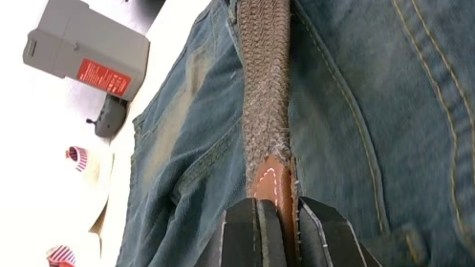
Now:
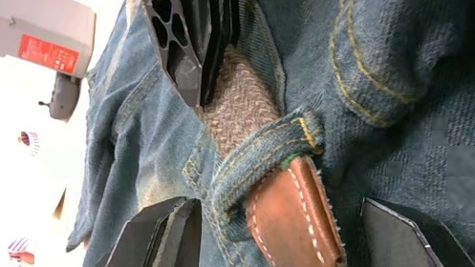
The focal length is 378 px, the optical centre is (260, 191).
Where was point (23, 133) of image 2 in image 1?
[72, 149]
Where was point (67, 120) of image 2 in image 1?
[111, 139]
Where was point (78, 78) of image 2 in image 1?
[126, 101]
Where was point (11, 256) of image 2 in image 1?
[51, 264]
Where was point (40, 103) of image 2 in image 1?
[88, 121]
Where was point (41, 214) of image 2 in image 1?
[81, 227]
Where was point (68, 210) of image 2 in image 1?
[108, 226]
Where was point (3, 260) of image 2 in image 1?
out of view
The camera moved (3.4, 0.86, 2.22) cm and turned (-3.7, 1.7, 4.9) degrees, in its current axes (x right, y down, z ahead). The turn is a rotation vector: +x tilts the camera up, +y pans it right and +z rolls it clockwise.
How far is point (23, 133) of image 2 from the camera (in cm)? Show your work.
Same point in image 1: (72, 149)
Lens distortion: small
Without the rotation = (72, 149) rotated by (3.7, -1.7, -4.9) degrees = (52, 140)
Shift in x = 52 − 23 = 29 px
Pixels from centre = 52 − 260 = -208 px
Depth = (focal length × move right − pixels from centre × move ahead) / shift = (378 × 3.4 − (-208) × 2.22) / 29 = (1285.2 − (-461.76)) / 29 = 1746.96 / 29 = 60.2 cm
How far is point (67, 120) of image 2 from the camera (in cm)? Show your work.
Same point in image 1: (111, 139)
Lens distortion: small
Without the rotation = (111, 139) rotated by (3.7, -1.7, -4.9) degrees = (91, 127)
Shift in x = 91 − 67 = 24 px
Pixels from centre = 91 − 260 = -169 px
Depth = (focal length × move right − pixels from centre × move ahead) / shift = (378 × 3.4 − (-169) × 2.22) / 24 = (1285.2 − (-375.18)) / 24 = 1660.38 / 24 = 69.2 cm
